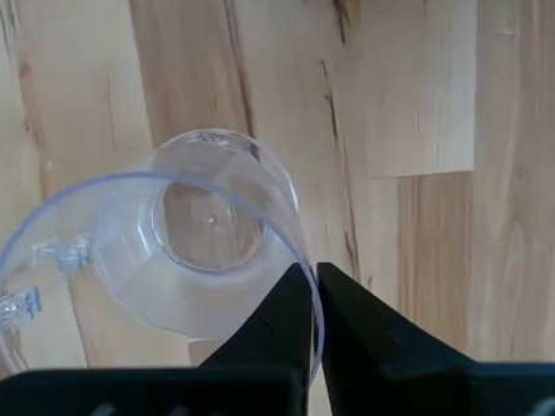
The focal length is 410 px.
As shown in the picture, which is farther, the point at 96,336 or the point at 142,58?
the point at 96,336

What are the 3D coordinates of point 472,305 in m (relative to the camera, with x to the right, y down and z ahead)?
(0.089, 0.045, 0.188)

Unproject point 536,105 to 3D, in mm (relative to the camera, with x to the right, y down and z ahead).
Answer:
(103, -41, 164)

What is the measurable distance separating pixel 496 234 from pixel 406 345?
13.7 centimetres

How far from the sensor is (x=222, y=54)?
160 mm

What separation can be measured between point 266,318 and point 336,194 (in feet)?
0.354

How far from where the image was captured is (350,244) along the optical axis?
0.592 ft

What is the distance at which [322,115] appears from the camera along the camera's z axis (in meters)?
0.166

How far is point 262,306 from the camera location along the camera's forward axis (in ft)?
0.255

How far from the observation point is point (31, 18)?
0.158 m

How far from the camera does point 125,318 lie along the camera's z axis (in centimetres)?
19.1

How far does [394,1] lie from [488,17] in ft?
0.118

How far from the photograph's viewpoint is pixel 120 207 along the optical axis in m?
0.165

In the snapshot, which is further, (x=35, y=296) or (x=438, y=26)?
(x=35, y=296)

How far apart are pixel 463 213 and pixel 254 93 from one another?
101 millimetres

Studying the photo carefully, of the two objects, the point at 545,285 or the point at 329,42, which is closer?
the point at 329,42

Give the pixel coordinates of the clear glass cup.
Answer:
[195, 241]

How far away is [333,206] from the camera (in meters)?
0.176
